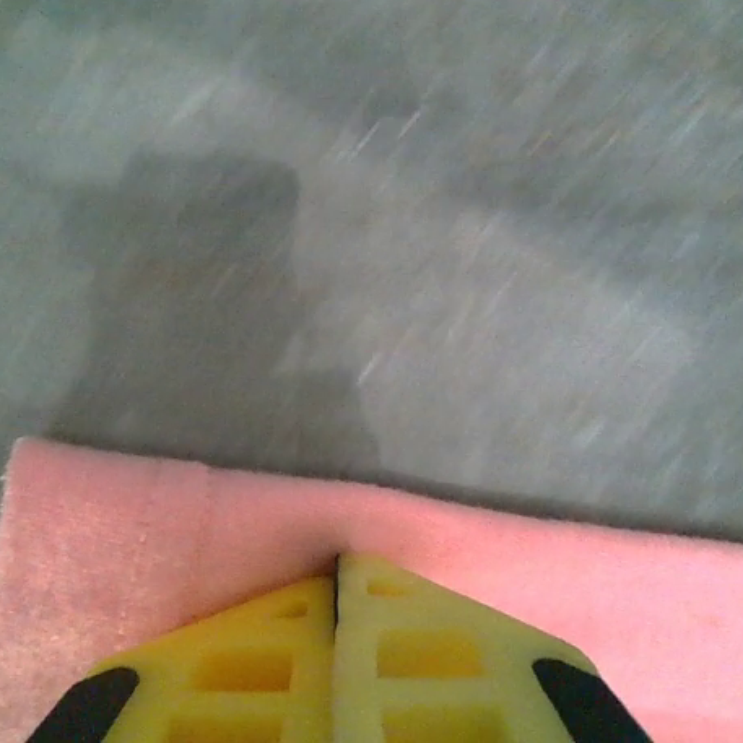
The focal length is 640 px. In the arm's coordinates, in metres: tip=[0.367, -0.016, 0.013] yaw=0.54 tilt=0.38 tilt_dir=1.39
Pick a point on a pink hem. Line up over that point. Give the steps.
Pink hem: at (660, 613)
Spot straight below the gripper: (331, 584)
Gap right in the image ≈ 0.055 m
Gap up in the image ≈ -0.011 m
Image right, in the arm's axes = (cos(yaw), sin(yaw)) = (cos(0.54), sin(0.54)) = (0.858, 0.514)
Image up, in the arm's axes = (-sin(yaw), cos(yaw)) = (-0.514, 0.858)
Move = gap right × image right + gap up × image up = 0.055 × (0.858, 0.514) + (-0.011) × (-0.514, 0.858) = (0.053, 0.019) m
Target = tip + move = (0.367, -0.016) + (0.053, 0.019) = (0.420, 0.003) m
Length of the move = √(0.053² + 0.019²) = 0.056 m
Lined up to begin with (within 0.02 m)? 0.056 ≥ 0.02, so no
